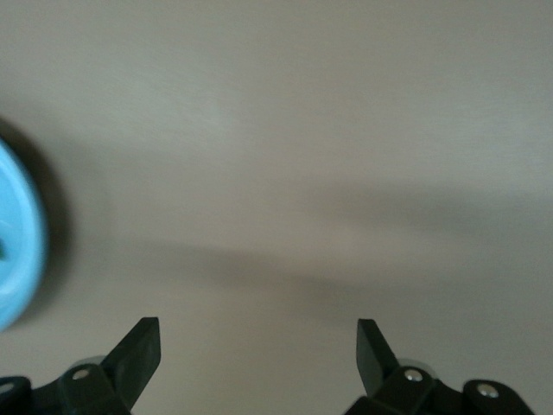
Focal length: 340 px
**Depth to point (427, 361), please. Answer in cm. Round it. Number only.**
27

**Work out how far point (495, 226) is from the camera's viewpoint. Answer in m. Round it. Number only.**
0.25

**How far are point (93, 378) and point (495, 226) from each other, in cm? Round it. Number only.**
27

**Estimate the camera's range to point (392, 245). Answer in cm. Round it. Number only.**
26

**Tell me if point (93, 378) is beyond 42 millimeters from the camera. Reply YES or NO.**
YES.

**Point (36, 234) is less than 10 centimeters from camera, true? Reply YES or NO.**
NO.

